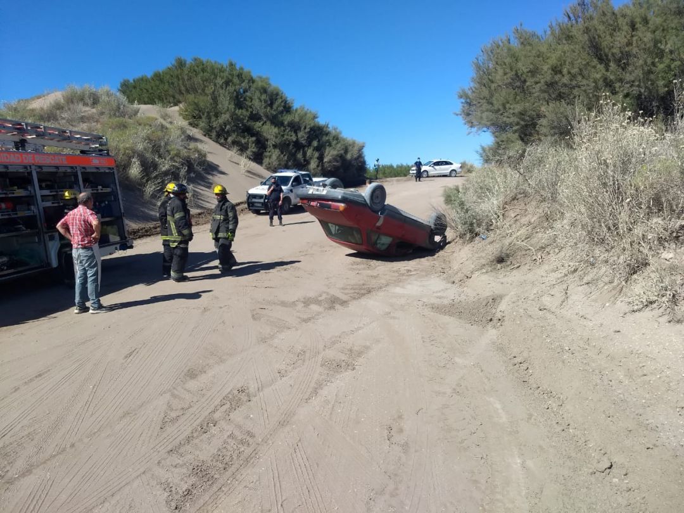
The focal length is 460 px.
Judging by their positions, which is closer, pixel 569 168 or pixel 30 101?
pixel 569 168

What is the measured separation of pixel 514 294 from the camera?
6520mm

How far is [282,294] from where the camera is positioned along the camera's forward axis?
25.8ft

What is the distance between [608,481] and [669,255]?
2.81 m

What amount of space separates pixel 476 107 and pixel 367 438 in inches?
761

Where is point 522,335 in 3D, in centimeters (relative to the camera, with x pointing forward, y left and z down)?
(542, -212, 94)

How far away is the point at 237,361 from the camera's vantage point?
5180 millimetres

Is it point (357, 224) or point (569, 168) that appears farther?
point (357, 224)

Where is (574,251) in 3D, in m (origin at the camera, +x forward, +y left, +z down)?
(6.13, -3.09, -0.07)

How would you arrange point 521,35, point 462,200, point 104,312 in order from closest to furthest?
point 104,312 < point 462,200 < point 521,35

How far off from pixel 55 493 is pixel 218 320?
339 centimetres

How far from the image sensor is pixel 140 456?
3.55m

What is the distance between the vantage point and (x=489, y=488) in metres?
3.18

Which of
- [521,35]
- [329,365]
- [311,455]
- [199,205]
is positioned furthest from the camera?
[199,205]

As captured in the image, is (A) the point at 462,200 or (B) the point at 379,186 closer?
(B) the point at 379,186

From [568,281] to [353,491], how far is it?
405 centimetres

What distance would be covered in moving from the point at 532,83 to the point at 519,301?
10.4 meters

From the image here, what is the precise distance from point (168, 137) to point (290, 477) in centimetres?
2440

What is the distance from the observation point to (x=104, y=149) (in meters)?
10.1

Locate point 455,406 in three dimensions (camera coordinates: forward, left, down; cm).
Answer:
(419, -103, 137)

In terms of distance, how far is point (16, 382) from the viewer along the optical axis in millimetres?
4719

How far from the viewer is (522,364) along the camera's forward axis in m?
4.92

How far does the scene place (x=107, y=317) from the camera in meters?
6.70
